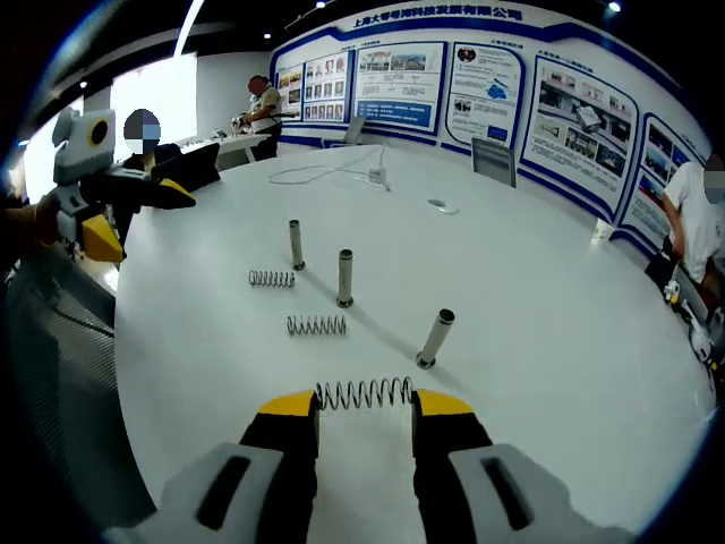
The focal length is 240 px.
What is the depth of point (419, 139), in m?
2.090
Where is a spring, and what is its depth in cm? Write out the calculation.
Location: (325, 323)
Opposite edges: (287, 325), (346, 325)
Apparent size = 346 - 287 = 59 px
True size ≈ 5.3 cm
Depth = focal length * true size / apparent size = 240 * 5.3 / 59 = 21.6 cm
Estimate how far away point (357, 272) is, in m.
0.273
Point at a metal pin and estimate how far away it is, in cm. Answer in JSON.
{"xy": [426, 357], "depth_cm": 17.7}
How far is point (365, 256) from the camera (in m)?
0.300
